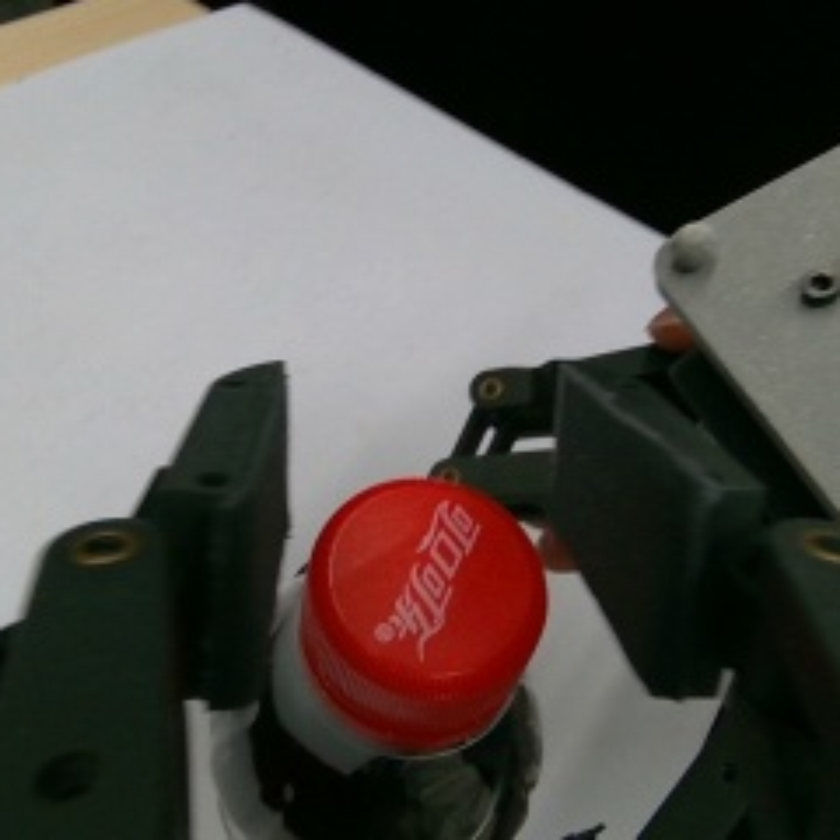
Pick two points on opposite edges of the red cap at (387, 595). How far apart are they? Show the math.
Actual span: about 3.1 cm
Opposite edges: (313, 559), (522, 663)
Span in the image = sqrt((522 - 313)^2 + (663 - 559)^2) = 233 px
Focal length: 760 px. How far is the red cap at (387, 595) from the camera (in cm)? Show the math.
Depth = focal length * actual span / span in the image = 760 * 3.1 / 233 = 10.1 cm
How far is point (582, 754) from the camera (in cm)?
27.8
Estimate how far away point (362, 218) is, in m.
0.439
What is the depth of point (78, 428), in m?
0.321
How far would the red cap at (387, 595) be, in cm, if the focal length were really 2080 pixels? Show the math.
Depth = focal length * actual span / span in the image = 2080 * 3.1 / 233 = 27.7 cm
